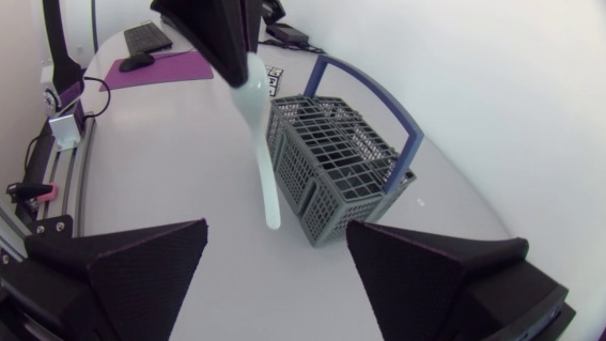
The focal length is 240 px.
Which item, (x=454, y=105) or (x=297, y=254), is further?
(x=454, y=105)

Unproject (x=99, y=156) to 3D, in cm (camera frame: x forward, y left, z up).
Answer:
(34.1, 38.1, 2.3)

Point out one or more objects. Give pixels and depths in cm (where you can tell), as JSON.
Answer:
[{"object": "utensil", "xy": [261, 143]}, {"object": "basket", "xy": [345, 170], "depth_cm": 30.9}]

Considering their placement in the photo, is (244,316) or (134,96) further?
(134,96)

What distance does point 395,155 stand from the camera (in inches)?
14.12

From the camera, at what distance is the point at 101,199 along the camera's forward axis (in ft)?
0.948

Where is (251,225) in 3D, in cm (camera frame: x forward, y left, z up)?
(34.8, 7.5, -8.1)

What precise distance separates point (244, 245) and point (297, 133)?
0.568 ft

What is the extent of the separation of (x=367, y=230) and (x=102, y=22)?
2995mm

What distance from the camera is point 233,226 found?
0.338m

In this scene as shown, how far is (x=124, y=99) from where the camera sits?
1.550 ft

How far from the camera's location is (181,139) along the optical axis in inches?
16.99

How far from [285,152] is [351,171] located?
112mm

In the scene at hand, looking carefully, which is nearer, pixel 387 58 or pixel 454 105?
pixel 454 105

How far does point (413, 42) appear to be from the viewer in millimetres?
667

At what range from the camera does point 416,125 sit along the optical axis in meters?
0.249

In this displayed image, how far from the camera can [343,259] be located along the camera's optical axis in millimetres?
347

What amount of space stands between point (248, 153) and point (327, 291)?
28.4 cm
